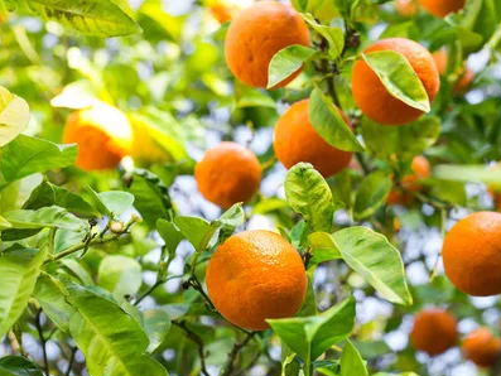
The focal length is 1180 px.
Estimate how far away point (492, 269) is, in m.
0.940
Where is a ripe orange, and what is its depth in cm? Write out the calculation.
Location: (256, 279)
Edges: (207, 284), (304, 273)
Apparent span = √((304 − 207)² + (284 − 273)²) = 98 px
Physical span ≈ 6.7 cm
Depth = focal length × physical span / apparent span = 1180 × 6.7 / 98 = 80.7 cm
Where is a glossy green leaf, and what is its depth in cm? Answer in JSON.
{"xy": [123, 362], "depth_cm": 79.6}
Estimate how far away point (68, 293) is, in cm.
79.7
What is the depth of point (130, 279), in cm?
103.0
